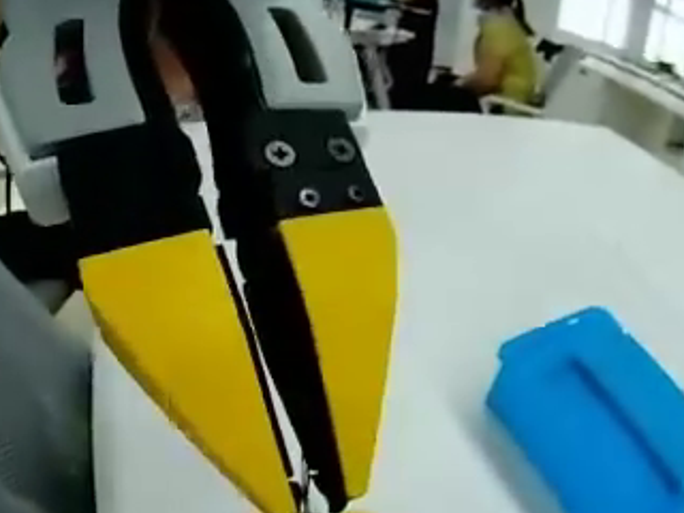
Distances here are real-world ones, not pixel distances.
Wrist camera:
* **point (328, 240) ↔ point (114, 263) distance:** 4.1 cm
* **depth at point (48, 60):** 6.8 cm
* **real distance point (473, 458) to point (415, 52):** 241.2 cm
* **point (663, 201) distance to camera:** 67.4 cm
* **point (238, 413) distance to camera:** 7.5 cm
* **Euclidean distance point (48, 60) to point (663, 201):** 88.9 cm
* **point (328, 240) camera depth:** 8.9 cm
